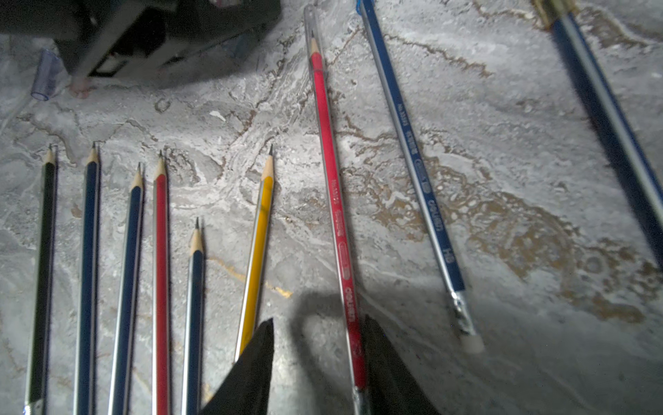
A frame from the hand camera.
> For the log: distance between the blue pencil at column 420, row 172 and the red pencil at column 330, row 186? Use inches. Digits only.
1.6
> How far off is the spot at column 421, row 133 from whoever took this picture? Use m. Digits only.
0.113
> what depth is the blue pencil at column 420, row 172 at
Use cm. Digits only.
10.2
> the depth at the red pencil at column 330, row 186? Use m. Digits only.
0.115
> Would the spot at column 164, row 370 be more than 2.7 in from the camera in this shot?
Yes
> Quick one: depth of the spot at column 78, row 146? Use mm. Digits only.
186
